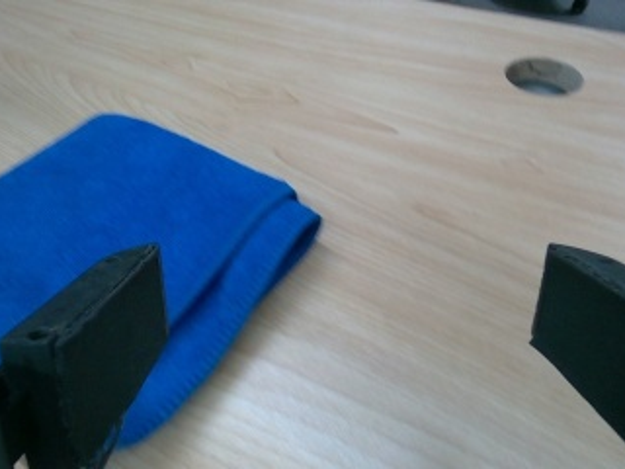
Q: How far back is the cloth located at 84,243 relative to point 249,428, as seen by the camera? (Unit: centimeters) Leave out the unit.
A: 4.2
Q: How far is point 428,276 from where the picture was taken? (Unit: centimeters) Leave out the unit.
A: 19.1
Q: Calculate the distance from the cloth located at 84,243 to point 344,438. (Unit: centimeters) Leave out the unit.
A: 14.4
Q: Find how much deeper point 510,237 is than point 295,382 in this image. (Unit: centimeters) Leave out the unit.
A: 3.7
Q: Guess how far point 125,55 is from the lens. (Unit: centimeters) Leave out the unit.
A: 34.7
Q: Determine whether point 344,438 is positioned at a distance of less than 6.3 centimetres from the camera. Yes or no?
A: no
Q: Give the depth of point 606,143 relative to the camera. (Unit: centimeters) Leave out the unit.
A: 24.1
